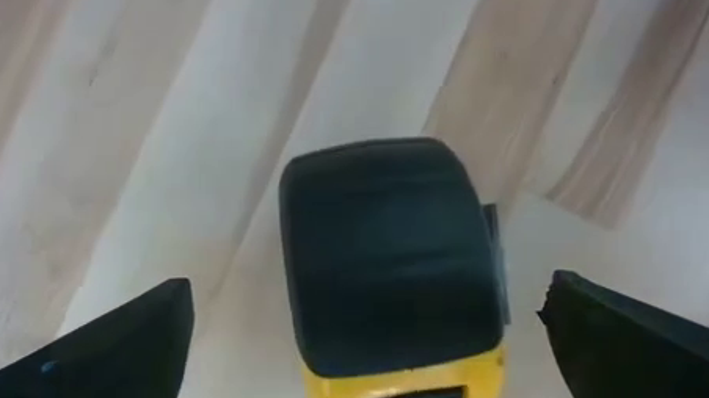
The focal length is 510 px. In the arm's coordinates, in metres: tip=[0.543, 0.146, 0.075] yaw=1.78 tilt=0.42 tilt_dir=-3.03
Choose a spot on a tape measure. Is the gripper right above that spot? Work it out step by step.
Tape measure: pixel (392, 289)
Going straight down, the gripper lands at: (388, 302)
Gap right in the image ≈ 0.000 m
Gap up in the image ≈ 0.004 m
Image right, in the arm's axes = (cos(yaw), sin(yaw)) = (cos(1.78), sin(1.78)) = (-0.208, 0.978)
Image up, in the arm's axes = (-sin(yaw), cos(yaw)) = (-0.978, -0.208)
Move = gap right × image right + gap up × image up = 0.000 × (-0.208, 0.978) + 0.004 × (-0.978, -0.208) = (-0.004, -0.001) m
Target = tip + move = (0.543, 0.146) + (-0.004, -0.001) = (0.539, 0.145) m
Distance to move = √((-0.004)² + (-0.001)²) = 0.004 m
Lined up (within 0.02 m)? 0.004 < 0.02, so yes
